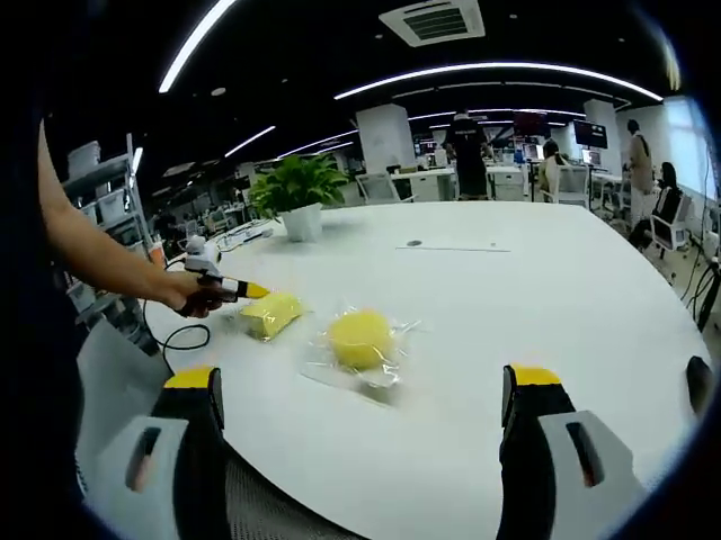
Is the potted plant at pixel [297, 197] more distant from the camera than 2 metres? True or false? False
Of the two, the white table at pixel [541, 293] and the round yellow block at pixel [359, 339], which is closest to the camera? The round yellow block
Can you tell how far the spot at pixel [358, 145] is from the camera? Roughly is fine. 5.19 metres
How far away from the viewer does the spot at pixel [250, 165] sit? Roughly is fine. 5.37 metres
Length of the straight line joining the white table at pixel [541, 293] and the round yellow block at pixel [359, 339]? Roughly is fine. 0.31 metres
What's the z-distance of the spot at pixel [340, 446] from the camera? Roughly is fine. 0.18 metres
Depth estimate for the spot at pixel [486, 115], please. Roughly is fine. 4.34 metres
